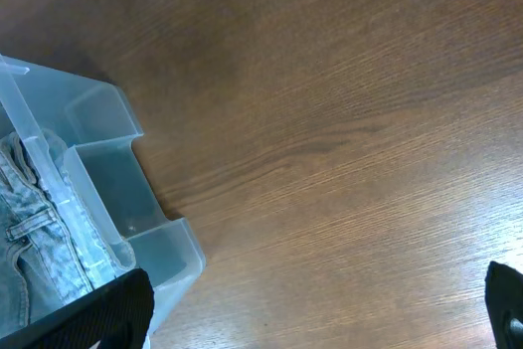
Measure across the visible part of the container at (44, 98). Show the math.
Real size ≈ 25.9 cm
Edges: (9, 58), (191, 284)
Size in pixels = sqrt((191 - 9)^2 + (284 - 58)^2) = 290 px
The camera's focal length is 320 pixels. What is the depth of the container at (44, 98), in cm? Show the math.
Distance = focal length * real size / size in pixels = 320 * 25.9 / 290 = 28.6 cm
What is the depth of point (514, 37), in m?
0.276
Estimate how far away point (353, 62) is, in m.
0.306
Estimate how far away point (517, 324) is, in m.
0.073
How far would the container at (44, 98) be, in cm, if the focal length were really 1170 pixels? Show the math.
Distance = focal length * real size / size in pixels = 1170 * 25.9 / 290 = 104.5 cm
